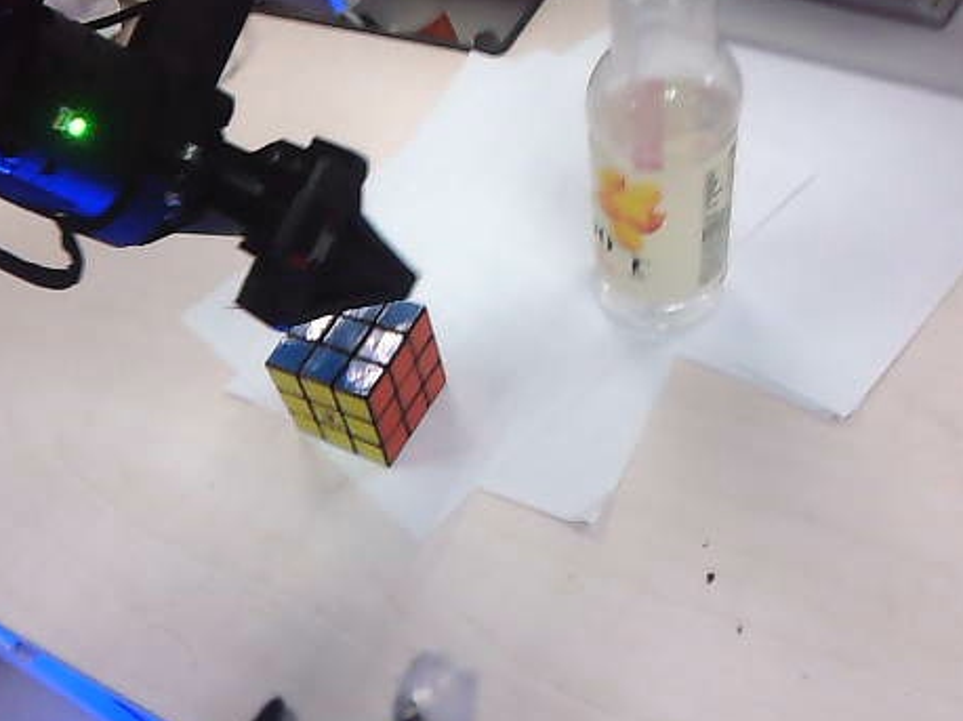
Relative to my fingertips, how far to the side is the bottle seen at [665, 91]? 3.8 inches to the right.
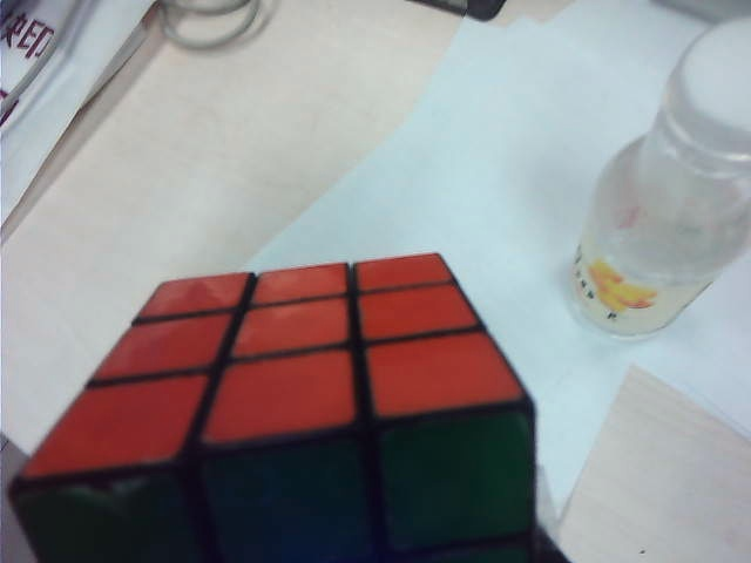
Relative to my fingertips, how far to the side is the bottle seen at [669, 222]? 4.4 inches to the right.
